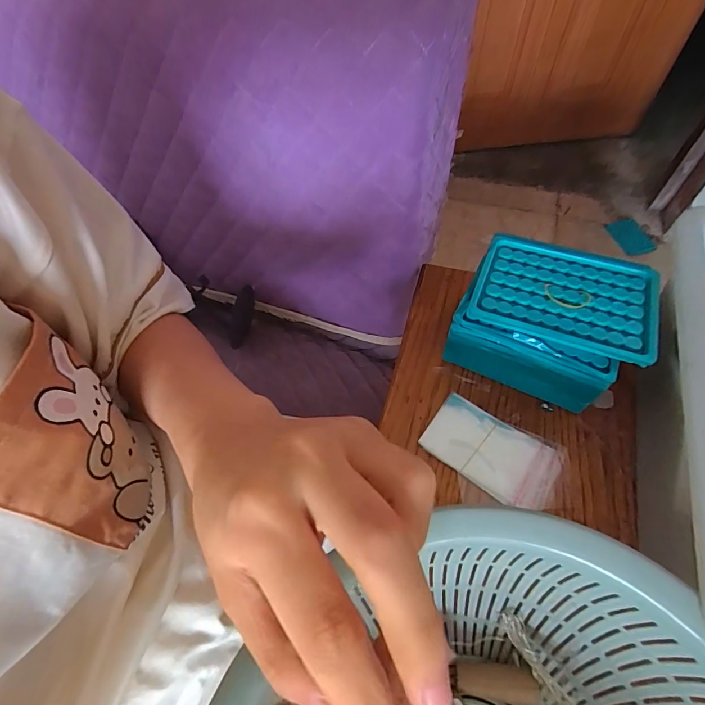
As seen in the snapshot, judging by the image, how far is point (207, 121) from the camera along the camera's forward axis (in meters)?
0.372

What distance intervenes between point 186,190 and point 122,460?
31.5 cm

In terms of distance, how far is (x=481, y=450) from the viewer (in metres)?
0.343

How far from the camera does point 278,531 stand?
0.112 meters

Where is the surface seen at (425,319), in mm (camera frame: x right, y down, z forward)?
(78, -35, 424)

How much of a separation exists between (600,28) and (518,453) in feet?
3.991

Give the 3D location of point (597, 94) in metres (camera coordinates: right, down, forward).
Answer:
(0.716, -0.754, 1.167)

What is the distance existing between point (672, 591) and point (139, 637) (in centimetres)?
29.5

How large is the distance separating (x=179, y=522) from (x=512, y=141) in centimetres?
145.7

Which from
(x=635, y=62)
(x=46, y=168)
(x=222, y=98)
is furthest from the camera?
(x=635, y=62)

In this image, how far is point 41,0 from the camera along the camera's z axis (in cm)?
36.0

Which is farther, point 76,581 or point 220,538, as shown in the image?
point 76,581

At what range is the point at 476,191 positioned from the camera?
1.263m

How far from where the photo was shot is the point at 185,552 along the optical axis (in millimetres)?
276

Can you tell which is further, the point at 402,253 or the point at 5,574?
the point at 402,253

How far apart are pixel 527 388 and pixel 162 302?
31.5 centimetres

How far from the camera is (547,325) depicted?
299 millimetres

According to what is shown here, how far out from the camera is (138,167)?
429 millimetres

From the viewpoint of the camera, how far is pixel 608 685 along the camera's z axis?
0.799ft

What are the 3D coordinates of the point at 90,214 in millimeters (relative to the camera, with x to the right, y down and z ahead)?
(-148, -78, 225)

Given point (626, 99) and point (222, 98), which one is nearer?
point (222, 98)

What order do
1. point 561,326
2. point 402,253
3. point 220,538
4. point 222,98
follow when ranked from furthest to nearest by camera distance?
point 402,253 > point 222,98 > point 561,326 > point 220,538

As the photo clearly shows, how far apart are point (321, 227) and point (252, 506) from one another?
0.347 m
